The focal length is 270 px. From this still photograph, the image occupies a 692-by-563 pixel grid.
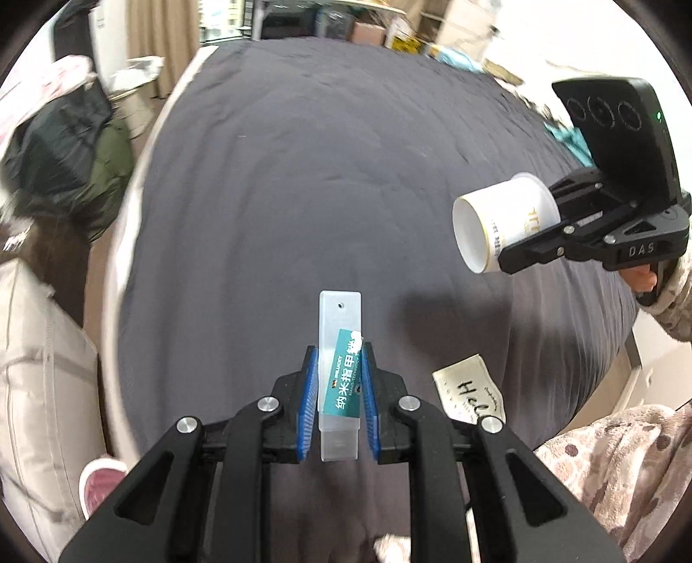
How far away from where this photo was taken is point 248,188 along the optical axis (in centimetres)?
25.5

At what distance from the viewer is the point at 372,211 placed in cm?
27.4

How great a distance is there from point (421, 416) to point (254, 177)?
280 millimetres

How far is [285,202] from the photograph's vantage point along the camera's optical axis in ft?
0.84

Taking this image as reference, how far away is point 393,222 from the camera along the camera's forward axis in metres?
0.27

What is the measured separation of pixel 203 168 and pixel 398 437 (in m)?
0.31

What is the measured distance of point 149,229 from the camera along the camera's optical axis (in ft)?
0.61

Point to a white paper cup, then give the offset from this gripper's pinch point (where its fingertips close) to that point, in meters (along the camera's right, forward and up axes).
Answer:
(502, 221), offset (0.095, 0.003, 0.076)

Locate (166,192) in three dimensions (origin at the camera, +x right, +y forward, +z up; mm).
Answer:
(-178, 212, 99)

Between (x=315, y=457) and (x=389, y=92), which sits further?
(x=389, y=92)

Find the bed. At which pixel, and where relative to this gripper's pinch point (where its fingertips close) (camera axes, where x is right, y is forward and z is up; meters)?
(303,195), offset (-0.041, 0.135, 0.135)

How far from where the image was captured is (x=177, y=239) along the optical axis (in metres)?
0.20

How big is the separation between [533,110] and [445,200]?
157.7 cm

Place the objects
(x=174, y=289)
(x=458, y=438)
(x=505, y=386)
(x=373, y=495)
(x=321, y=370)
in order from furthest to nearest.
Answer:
(x=505, y=386), (x=174, y=289), (x=373, y=495), (x=321, y=370), (x=458, y=438)

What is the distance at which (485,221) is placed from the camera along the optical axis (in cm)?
13.7

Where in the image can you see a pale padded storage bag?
(41, 390)

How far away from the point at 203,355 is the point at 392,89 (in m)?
0.67

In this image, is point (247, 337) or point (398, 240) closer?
point (247, 337)

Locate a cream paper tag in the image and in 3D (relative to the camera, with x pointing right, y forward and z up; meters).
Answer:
[469, 394], at (0.110, 0.198, -0.090)

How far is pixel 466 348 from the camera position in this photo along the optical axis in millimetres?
220

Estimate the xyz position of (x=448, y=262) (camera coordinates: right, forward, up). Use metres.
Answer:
(0.111, 0.262, 0.030)

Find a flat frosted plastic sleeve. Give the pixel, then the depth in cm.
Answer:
(340, 321), 12.6 cm
